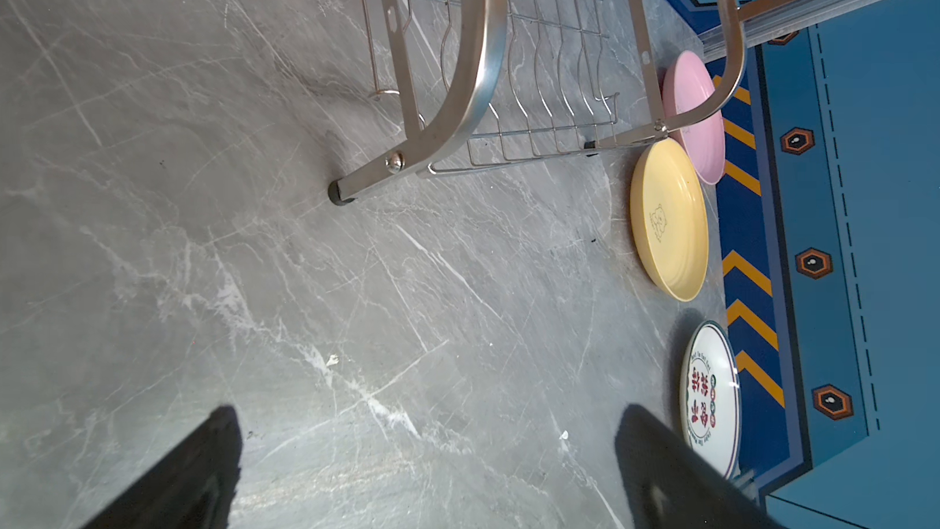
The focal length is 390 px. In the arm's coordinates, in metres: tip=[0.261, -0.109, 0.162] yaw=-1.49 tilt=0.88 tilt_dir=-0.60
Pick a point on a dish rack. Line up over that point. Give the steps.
Dish rack: at (513, 81)
Going straight down, the gripper lands at: (258, 350)
Gap right in the image ≈ 0.213 m
Gap up in the image ≈ 0.210 m
Image right, in the arm's axes = (cos(yaw), sin(yaw)) = (cos(-1.49), sin(-1.49)) = (0.081, -0.997)
Image up, in the arm's axes = (-sin(yaw), cos(yaw)) = (0.997, 0.081)
Move = gap right * image right + gap up * image up = 0.213 * (0.081, -0.997) + 0.210 * (0.997, 0.081) = (0.227, -0.195) m
New position = tip + move = (0.261, -0.109) + (0.227, -0.195) = (0.488, -0.304) m
Length of the move = sqrt(0.227^2 + (-0.195)^2) = 0.299 m
Lined up before the move (within 0.02 m)? 0.299 >= 0.02, so no
